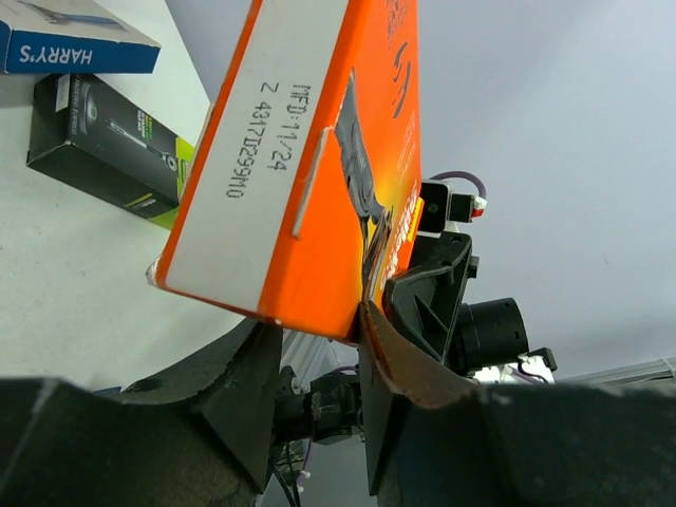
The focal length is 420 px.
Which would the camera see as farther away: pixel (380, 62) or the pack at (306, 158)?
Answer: pixel (380, 62)
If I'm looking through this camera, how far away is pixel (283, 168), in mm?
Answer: 95 millimetres
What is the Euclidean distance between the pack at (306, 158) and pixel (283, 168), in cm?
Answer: 0.6 centimetres
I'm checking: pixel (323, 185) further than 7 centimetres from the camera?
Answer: yep
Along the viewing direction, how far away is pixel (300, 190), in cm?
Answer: 9.3 centimetres
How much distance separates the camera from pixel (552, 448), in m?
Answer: 0.031 metres
